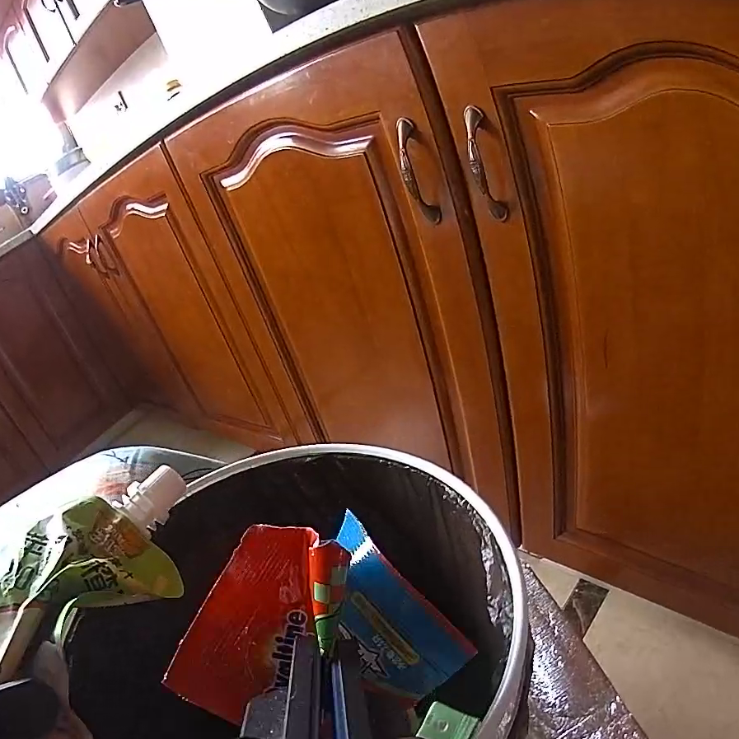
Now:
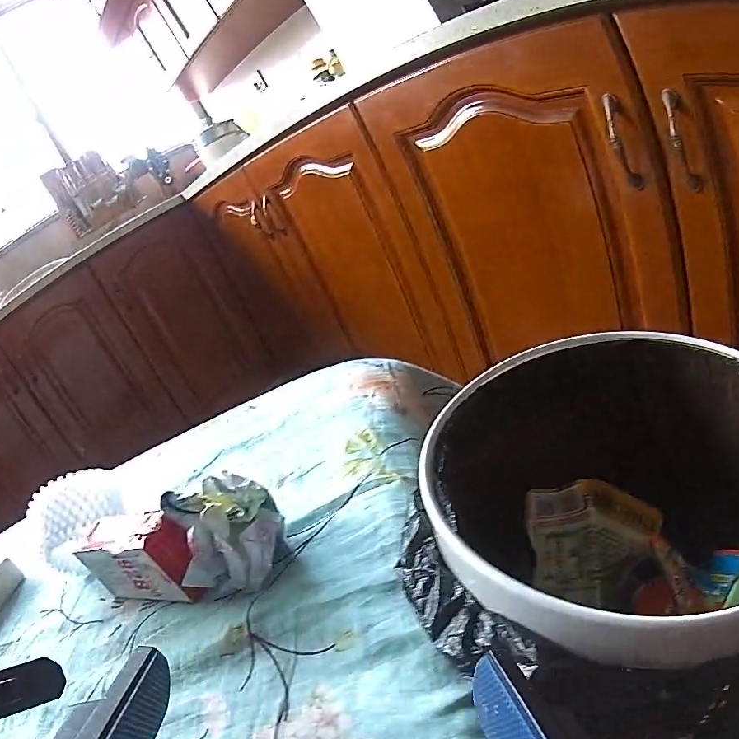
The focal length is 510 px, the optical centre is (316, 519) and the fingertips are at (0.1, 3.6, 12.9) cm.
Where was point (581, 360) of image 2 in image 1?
[268, 479]
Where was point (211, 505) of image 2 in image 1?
out of view
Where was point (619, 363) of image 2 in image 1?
[314, 481]
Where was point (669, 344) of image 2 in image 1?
[366, 458]
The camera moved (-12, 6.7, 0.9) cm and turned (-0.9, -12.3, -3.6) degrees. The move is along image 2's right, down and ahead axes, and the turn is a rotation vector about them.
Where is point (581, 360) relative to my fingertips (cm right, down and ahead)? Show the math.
Same point in image 1: (268, 479)
Lens distortion: too large to triangulate
Depth by eye: about 25.2 cm
Right of the camera: about 15.1 cm
Down from the camera: about -9.1 cm
From the fingertips = (right, down, depth) - fingertips = (15.1, -9.1, 25.2) - (0.1, 3.6, 12.9) = (15.0, -12.7, 12.3) cm
If I closed now, would that point be between the fingertips? no
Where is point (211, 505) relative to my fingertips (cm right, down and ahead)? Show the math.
Same point in image 1: out of view, so can't triangulate
Depth by eye: about 24.6 cm
Right of the camera = (x - centre x) * depth / focal length = (211 - 316) * 24.6 / 510 = -5.1 cm
Down from the camera = (y - centre y) * depth / focal length = (505 - 519) * 24.6 / 510 = -0.7 cm
From the fingertips = (right, down, depth) - fingertips = (-5.1, -0.7, 24.6) - (0.1, 3.6, 12.9) = (-5.2, -4.3, 11.7) cm
If I closed now, would that point be between the fingertips? no
